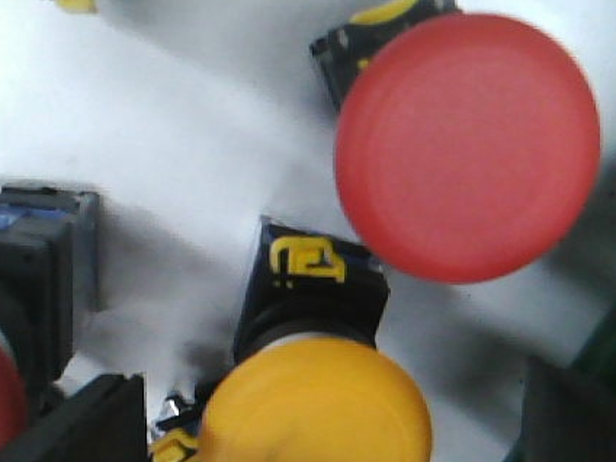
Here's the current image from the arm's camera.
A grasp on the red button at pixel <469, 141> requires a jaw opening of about 3.7 cm.
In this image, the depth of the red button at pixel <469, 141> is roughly 9.9 cm.
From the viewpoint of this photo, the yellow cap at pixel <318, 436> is 11.3 cm away.
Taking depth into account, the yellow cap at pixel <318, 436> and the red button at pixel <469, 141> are 5.1 cm apart.
